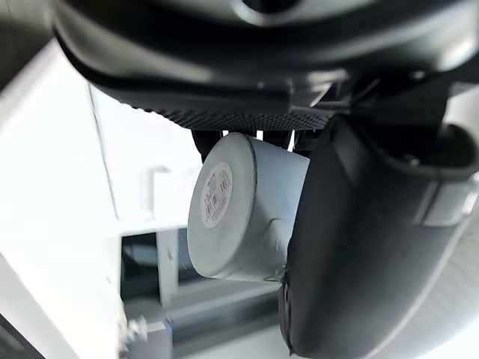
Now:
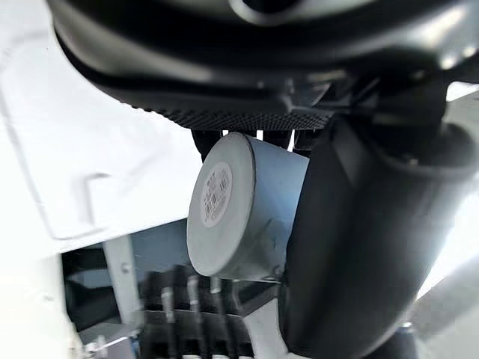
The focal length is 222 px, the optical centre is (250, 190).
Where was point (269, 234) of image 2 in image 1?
moved
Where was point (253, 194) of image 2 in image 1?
moved
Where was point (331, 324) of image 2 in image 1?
on the gripper
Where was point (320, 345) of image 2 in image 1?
on the gripper
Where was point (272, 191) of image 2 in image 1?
moved
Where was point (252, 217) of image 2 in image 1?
moved
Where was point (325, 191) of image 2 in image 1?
on the gripper
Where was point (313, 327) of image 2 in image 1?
on the gripper
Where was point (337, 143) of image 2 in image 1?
on the gripper
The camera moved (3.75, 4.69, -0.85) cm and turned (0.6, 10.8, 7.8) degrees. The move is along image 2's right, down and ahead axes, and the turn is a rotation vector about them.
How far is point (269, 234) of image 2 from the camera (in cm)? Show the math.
Match in image 1: it moved, so can't triangulate
Depth ≈ 8.7 cm
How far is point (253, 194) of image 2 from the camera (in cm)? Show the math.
Match in image 1: it moved, so can't triangulate
Depth ≈ 8.4 cm
